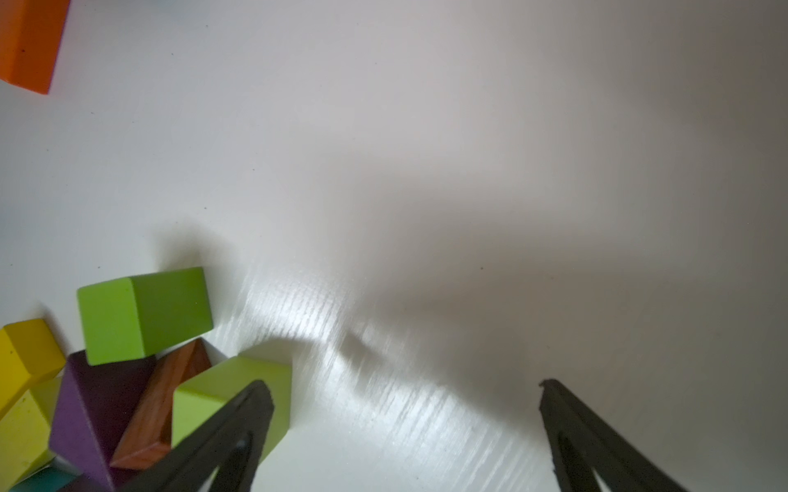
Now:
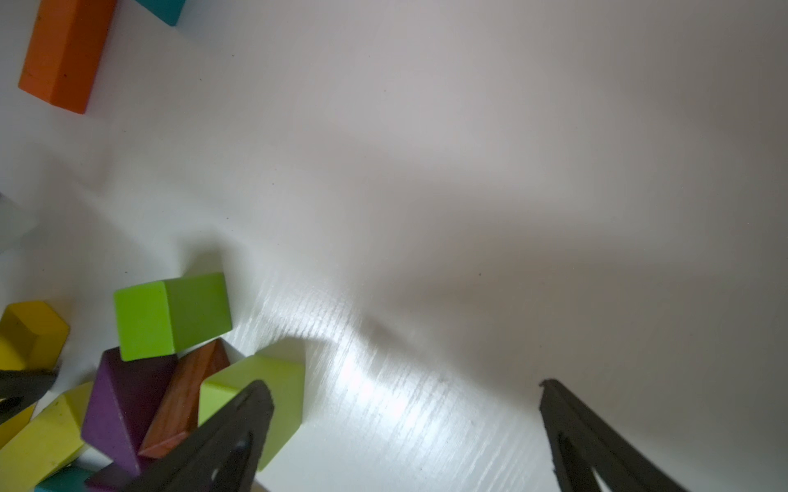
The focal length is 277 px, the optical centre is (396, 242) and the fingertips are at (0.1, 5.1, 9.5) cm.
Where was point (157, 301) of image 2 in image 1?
[124, 299]
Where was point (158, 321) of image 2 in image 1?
[127, 321]
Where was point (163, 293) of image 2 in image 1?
[131, 290]
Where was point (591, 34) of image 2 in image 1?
out of view
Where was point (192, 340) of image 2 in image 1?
[170, 341]
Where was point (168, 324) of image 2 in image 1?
[137, 324]
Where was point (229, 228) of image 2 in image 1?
[207, 219]
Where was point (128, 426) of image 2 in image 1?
[98, 435]
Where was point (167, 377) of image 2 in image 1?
[143, 380]
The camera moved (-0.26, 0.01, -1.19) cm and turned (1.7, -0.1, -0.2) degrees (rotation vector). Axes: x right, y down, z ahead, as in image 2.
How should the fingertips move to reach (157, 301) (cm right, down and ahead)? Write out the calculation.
In image 1: (124, 299)
Lens distortion: small
Corrected for the turn = (124, 299) rotated by (-1.7, 0.1, 0.2) degrees = (123, 307)
Disparity in x = 123 − 157 = -34 px
Pixels from centre = 123 − 396 = -273 px
Depth = (focal length × move right − pixels from centre × move ahead) ÷ disparity = (277 × (-0.26) − (-273) × (-1.19)) ÷ (-34) = (-72.02 − 324.87) ÷ (-34) = -396.89 ÷ (-34) = 11.7 cm
Right of the camera ≈ -10.2 cm
Down from the camera ≈ 2.3 cm
From the fingertips = (right, down, depth) − fingertips = (-10.2, 2.3, 11.7) − (0.1, 5.1, 9.5) = (-10.3, -2.8, 2.2) cm
Between the fingers? no
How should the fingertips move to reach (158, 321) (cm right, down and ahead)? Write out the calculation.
In image 1: (127, 321)
Lens distortion: small
Corrected for the turn = (127, 321) rotated by (-1.7, 0.1, 0.2) degrees = (125, 329)
Disparity in x = 125 − 158 = -33 px
Pixels from centre = 125 − 396 = -271 px
Depth = (focal length × move right − pixels from centre × move ahead) ÷ disparity = (277 × (-0.26) − (-271) × (-1.19)) ÷ (-33) = (-72.02 − 322.49) ÷ (-33) = -394.51 ÷ (-33) = 12.0 cm
Right of the camera ≈ -10.4 cm
Down from the camera ≈ 3.2 cm
From the fingertips = (right, down, depth) − fingertips = (-10.4, 3.2, 12.0) − (0.1, 5.1, 9.5) = (-10.5, -1.9, 2.5) cm
Between the fingers? no
